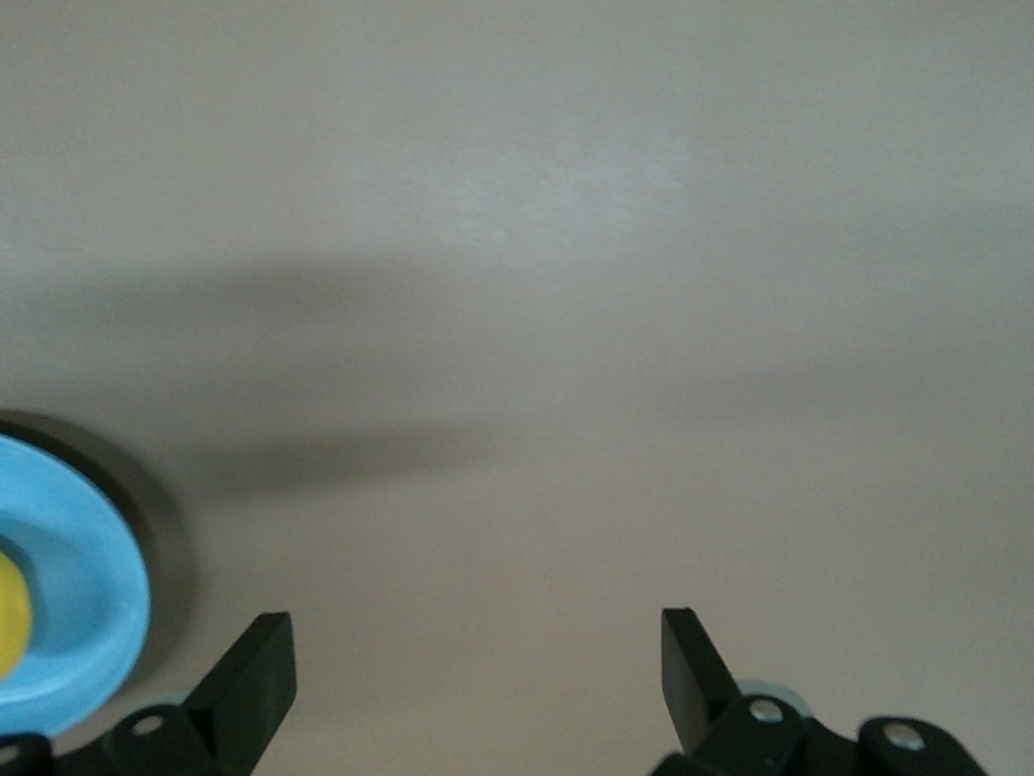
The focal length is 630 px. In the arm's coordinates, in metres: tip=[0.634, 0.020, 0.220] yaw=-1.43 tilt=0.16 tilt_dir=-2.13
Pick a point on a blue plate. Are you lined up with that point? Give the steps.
Blue plate: at (73, 548)
Going straight down, the gripper lands at: (452, 409)
Gap right in the picture ≈ -0.223 m
Gap up in the picture ≈ -0.069 m
Picture right, in the arm's axes = (cos(yaw), sin(yaw)) = (cos(-1.43), sin(-1.43)) = (0.140, -0.990)
Picture up, in the arm's axes = (-sin(yaw), cos(yaw)) = (0.990, 0.140)
Move = gap right × picture right + gap up × picture up = -0.223 × (0.140, -0.990) + (-0.069) × (0.990, 0.140) = (-0.100, 0.211) m
New position = tip + move = (0.634, 0.020) + (-0.100, 0.211) = (0.534, 0.231) m
Distance to move = √((-0.100)² + 0.211²) = 0.233 m
Lined up (within 0.02 m)? 0.233 ≥ 0.02, so no
